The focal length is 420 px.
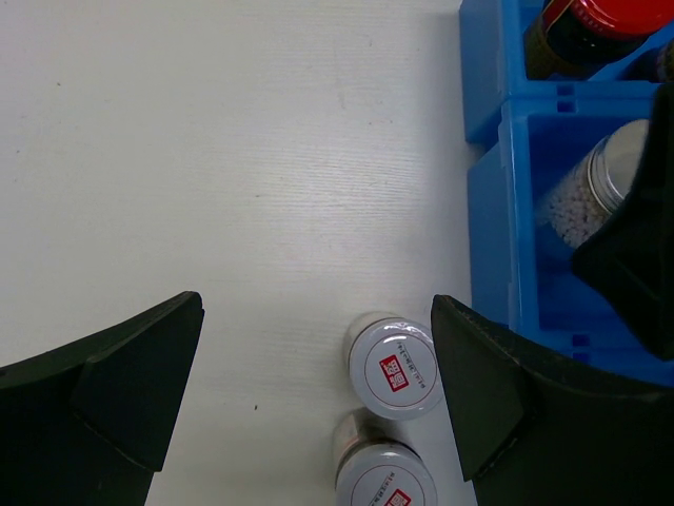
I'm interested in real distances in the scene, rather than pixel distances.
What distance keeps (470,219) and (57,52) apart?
0.391m

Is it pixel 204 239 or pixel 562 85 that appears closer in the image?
pixel 562 85

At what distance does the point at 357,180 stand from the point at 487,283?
13.6 cm

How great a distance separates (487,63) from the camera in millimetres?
299

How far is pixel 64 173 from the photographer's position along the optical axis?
0.354 metres

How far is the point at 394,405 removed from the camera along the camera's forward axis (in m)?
0.253

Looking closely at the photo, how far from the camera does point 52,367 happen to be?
8.2 cm

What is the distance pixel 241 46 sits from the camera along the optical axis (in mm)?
366

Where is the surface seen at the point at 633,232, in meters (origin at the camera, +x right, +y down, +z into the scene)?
(0.126, -0.010, 0.169)

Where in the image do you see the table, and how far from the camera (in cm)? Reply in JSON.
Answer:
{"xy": [211, 159], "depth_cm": 35.7}

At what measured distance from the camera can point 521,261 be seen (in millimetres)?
244

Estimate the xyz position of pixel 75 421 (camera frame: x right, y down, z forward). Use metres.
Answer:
(-0.050, 0.032, 0.081)

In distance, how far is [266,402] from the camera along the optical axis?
0.342m

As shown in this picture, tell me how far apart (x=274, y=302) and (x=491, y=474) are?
269 millimetres

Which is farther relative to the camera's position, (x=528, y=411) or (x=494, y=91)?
(x=494, y=91)

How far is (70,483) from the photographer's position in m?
0.080

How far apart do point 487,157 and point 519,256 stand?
97mm
